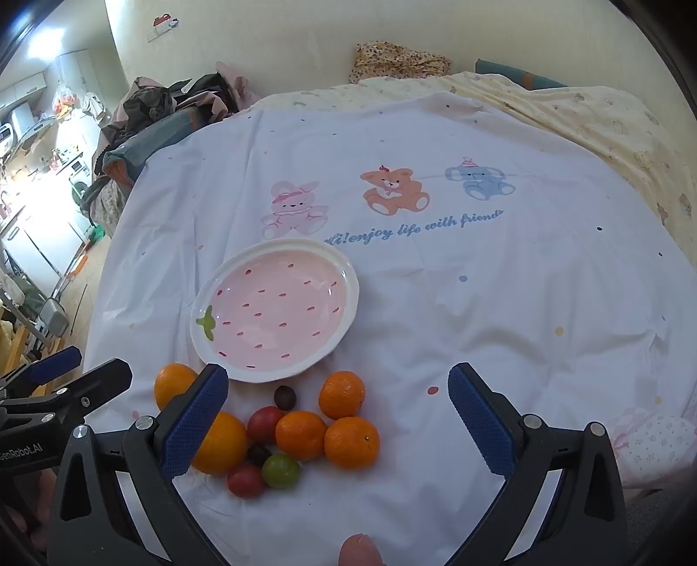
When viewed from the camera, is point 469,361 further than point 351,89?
No

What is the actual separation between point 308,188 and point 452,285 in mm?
306

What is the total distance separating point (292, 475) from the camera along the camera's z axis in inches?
6.66

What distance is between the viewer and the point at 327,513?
0.149 metres

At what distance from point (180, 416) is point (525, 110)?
3.224 ft

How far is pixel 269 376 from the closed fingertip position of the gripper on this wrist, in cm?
12.4

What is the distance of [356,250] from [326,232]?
6.0cm

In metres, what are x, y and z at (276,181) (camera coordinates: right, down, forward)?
(-0.119, -0.210, 0.483)

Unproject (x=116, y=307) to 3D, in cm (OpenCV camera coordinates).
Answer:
(-34.2, 2.8, 31.1)

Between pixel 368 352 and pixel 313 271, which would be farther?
pixel 313 271

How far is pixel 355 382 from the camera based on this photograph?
209mm

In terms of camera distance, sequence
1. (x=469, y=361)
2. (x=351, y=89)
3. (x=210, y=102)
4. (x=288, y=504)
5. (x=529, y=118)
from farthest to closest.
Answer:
(x=351, y=89) > (x=210, y=102) > (x=529, y=118) > (x=469, y=361) > (x=288, y=504)

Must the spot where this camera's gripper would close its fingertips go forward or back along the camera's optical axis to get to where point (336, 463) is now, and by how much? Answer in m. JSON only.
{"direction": "forward", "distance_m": 0.041}

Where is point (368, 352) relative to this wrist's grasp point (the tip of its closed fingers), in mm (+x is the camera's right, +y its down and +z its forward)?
(28, 25, 123)

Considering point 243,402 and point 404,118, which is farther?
point 404,118

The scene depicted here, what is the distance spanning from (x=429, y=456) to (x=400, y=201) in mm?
342

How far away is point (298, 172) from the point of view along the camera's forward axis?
1.609ft

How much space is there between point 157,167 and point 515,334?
2.330 ft

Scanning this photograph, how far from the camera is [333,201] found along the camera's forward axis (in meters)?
0.414

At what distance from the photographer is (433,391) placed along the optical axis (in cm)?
21.5

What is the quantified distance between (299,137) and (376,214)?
37.9 cm

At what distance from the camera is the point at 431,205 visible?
372mm

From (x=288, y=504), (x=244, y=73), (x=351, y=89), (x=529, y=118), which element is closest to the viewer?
(x=288, y=504)

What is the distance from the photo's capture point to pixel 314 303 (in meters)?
0.307

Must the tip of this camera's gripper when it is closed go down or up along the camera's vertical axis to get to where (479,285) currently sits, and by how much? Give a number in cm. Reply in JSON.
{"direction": "up", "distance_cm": 4.0}

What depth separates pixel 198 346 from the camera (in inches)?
10.01

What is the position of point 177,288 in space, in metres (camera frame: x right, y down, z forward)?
(-0.225, -0.001, 0.330)
